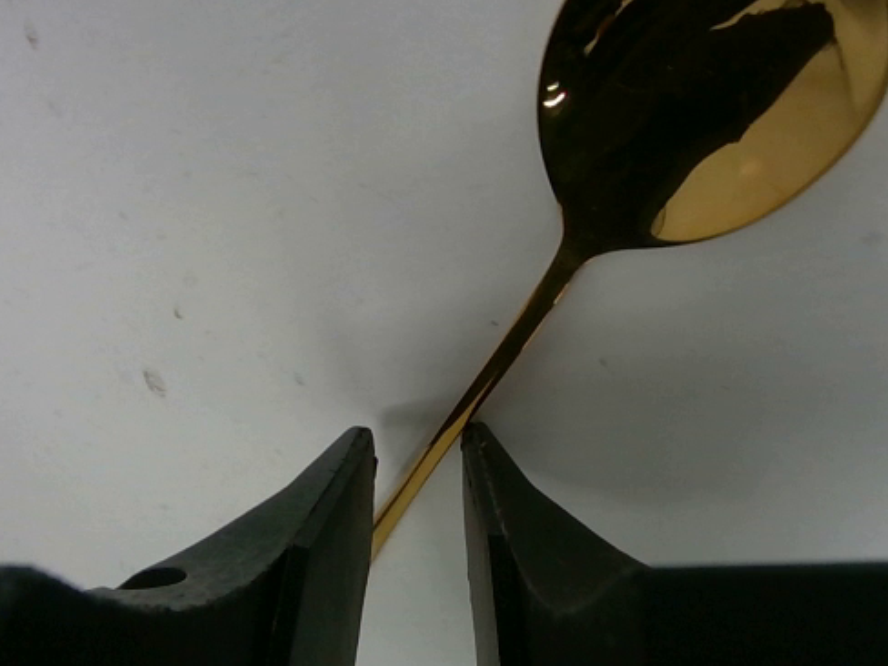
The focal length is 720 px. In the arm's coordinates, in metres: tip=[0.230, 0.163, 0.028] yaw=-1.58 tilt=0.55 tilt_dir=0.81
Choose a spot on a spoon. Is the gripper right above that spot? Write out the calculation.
Spoon: at (721, 51)
Going straight down, the gripper lands at: (431, 424)
Gap right in the image ≈ 0.047 m
Gap up in the image ≈ 0.077 m
Image right, in the arm's axes = (cos(yaw), sin(yaw)) = (cos(-1.58), sin(-1.58)) = (-0.009, -1.000)
Image up, in the arm's axes = (-sin(yaw), cos(yaw)) = (1.000, -0.009)
Move = gap right · image right + gap up · image up = 0.047 · (-0.009, -1.000) + 0.077 · (1.000, -0.009) = (0.077, -0.048) m
New position = tip + move = (0.230, 0.163) + (0.077, -0.048) = (0.307, 0.115) m
Length of the move = √(0.077² + (-0.048)²) = 0.091 m
Lined up (within 0.02 m)? 0.091 ≥ 0.02, so no
